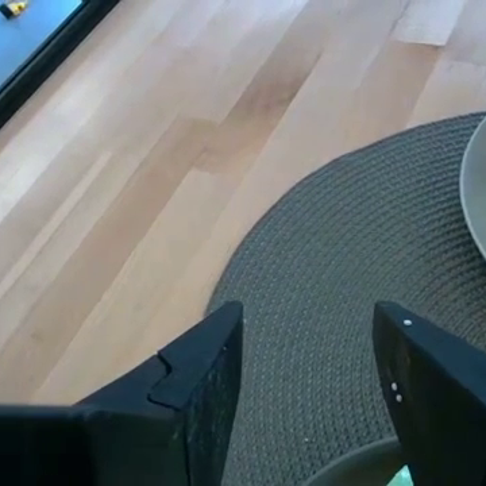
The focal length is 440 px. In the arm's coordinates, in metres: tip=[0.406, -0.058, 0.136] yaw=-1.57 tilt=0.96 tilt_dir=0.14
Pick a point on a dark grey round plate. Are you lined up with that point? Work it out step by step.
Dark grey round plate: at (367, 466)
Going straight down, the gripper lands at: (330, 435)
Offset right in the image ≈ 0.017 m
Offset up in the image ≈ -0.016 m
Image right, in the arm's axes = (cos(yaw), sin(yaw)) = (cos(-1.57), sin(-1.57)) = (0.001, -1.000)
Image up, in the arm's axes = (-sin(yaw), cos(yaw)) = (1.000, 0.001)
Move = offset right × image right + offset up × image up = 0.017 × (0.001, -1.000) + (-0.016) × (1.000, 0.001) = (-0.016, -0.017) m
Target = tip + move = (0.406, -0.058) + (-0.016, -0.017) = (0.390, -0.075) m
Length of the move = √((-0.016)² + (-0.017)²) = 0.023 m
Lined up (within 0.02 m)? 0.023 ≥ 0.02, so no
